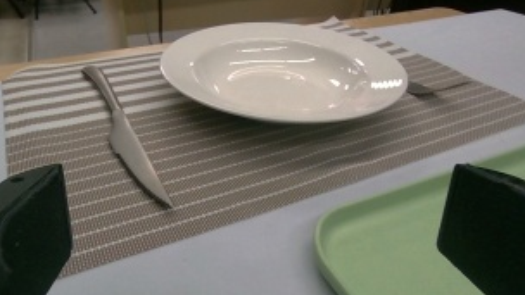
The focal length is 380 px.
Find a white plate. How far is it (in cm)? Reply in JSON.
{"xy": [277, 71], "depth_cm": 37.5}
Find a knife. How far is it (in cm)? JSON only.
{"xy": [126, 144], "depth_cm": 27.8}
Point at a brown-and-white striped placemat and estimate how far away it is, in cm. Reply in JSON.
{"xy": [240, 166], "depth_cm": 26.6}
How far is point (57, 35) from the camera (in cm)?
247.9
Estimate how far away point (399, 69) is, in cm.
31.8
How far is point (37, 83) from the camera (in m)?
0.366
